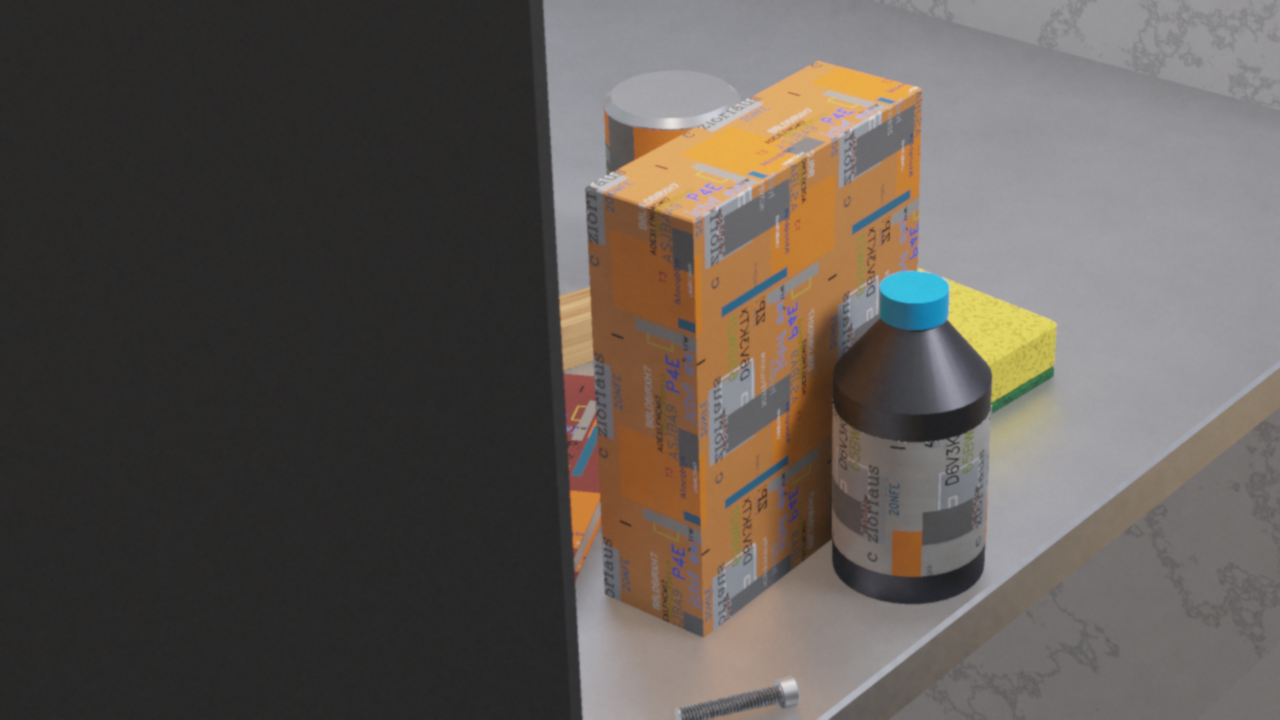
the bolt seen at (744,701) z-depth (cm): 102.9
distance camera to the spot at (1033,390) (cm): 126.2
depth at the spot at (773,199) (cm): 102.4
distance from camera to the box seen at (739,331) (cm): 103.3
sensor-to-spot at (1005,442) distance (cm): 121.8
depth to the bottle seen at (910,450) (cm): 106.1
range to the spot at (1199,296) (cm): 134.4
